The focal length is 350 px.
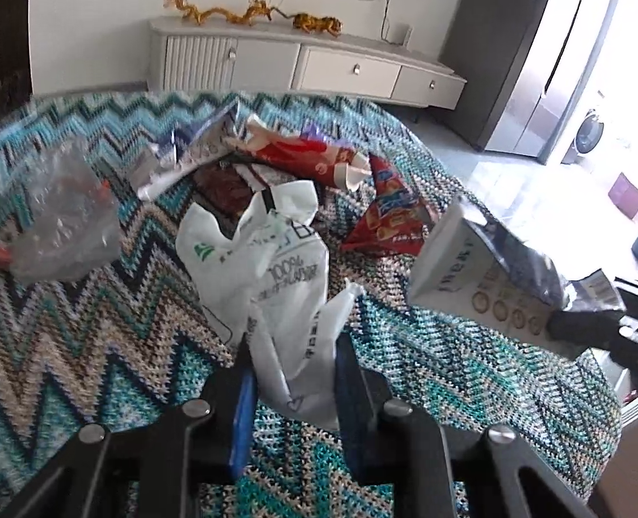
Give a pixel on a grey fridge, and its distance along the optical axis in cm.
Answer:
(535, 38), 140.4 cm

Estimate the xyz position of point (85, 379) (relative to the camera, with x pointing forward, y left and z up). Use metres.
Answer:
(0.153, 0.127, -0.068)

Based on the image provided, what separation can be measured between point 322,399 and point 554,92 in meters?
2.701

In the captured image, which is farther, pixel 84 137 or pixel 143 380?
pixel 84 137

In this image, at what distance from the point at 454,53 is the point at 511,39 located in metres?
0.460

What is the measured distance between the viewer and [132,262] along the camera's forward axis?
0.710 ft

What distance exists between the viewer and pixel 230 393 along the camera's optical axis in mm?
85

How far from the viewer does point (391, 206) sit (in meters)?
0.261

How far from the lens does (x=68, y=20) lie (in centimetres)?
93.1

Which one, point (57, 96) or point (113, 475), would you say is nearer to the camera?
point (113, 475)

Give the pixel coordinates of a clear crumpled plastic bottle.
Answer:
(70,215)

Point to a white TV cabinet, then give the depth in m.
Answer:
(302, 61), 1.393 m

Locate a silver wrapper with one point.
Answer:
[188,152]

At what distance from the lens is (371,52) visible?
151.0cm

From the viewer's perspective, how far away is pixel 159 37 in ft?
3.375

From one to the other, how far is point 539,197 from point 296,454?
2235 millimetres

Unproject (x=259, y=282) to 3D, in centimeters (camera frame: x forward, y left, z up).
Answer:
(10.7, 1.9, -0.7)

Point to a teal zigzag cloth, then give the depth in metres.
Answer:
(74, 379), 0.150 metres

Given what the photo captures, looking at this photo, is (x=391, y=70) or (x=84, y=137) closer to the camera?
(x=84, y=137)

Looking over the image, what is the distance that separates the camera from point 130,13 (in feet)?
3.471

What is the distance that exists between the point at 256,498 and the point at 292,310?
0.111m

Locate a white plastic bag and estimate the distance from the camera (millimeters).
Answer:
(268, 266), 110 millimeters

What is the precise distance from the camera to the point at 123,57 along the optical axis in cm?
119.6
